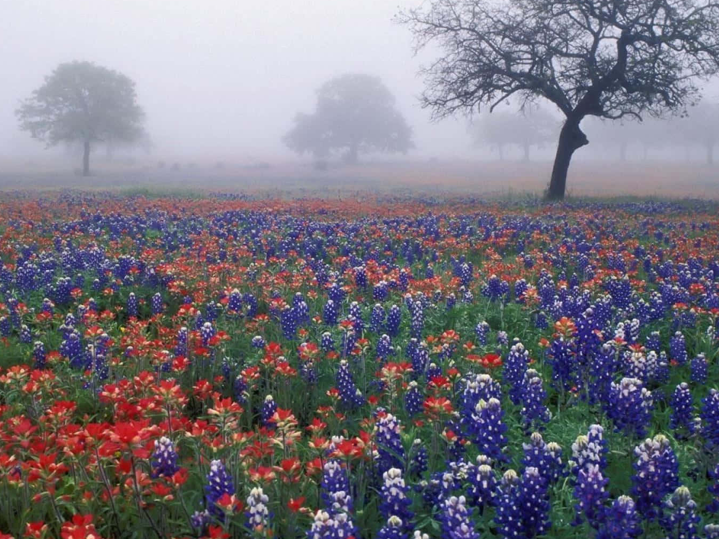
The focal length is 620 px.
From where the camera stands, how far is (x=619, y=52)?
76.9 feet

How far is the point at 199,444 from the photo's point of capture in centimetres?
334

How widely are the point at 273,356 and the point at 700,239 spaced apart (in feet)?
32.0

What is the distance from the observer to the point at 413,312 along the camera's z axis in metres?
5.74

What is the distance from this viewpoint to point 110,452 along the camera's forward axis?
268 centimetres

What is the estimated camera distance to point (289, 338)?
5.96 metres

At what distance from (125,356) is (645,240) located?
1025cm

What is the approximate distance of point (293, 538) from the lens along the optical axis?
8.58 ft

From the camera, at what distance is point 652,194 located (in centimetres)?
3165

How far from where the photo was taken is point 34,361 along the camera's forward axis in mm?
5277

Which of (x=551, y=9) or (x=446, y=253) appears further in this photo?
(x=551, y=9)

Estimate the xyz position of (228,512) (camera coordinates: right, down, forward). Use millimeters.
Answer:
(-520, 963, 2398)

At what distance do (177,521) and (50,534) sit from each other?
63cm

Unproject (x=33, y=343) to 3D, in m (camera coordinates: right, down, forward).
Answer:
(-3.19, 0.72, 5.80)

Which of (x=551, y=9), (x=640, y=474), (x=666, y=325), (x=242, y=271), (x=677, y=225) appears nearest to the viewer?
(x=640, y=474)

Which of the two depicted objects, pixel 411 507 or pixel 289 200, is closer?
pixel 411 507

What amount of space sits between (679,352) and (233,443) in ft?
13.5

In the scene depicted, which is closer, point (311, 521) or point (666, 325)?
point (311, 521)

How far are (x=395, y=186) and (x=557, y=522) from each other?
135 feet

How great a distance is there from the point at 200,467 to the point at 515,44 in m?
23.7

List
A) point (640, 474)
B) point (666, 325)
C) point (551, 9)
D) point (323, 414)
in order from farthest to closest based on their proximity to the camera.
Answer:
point (551, 9) > point (666, 325) > point (323, 414) > point (640, 474)

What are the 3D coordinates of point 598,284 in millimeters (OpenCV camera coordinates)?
(2715, 179, 7375)

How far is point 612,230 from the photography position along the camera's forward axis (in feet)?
42.6
